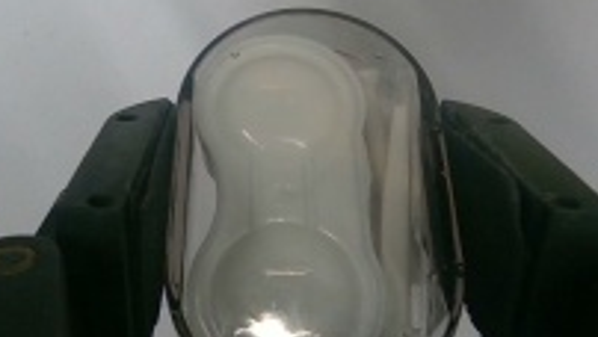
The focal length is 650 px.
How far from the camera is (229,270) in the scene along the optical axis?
0.246 ft

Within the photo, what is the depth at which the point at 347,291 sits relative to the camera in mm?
76

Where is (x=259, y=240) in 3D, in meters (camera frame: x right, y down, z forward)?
(-0.005, 0.008, 0.076)

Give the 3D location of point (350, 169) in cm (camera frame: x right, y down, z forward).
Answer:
(0.6, 0.0, 8.0)

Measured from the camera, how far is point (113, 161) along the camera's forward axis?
0.080 metres

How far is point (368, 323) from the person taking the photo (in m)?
0.076

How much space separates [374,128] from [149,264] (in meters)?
0.033

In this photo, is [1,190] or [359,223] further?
[1,190]

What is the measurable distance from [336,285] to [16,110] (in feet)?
0.631

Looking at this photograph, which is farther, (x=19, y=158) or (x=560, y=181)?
(x=19, y=158)

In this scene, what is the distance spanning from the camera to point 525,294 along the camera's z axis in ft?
0.245

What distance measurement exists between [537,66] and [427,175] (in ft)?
0.552

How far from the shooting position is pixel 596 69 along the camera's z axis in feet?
0.777

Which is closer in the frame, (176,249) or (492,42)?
(176,249)

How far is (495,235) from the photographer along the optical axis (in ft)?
0.260

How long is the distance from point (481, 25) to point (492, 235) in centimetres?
17.2

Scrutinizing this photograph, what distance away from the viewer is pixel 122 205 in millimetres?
70

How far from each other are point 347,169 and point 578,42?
0.617 ft

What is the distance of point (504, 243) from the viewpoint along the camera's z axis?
77 millimetres

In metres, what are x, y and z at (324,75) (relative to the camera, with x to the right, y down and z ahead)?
(0.003, -0.012, 0.083)
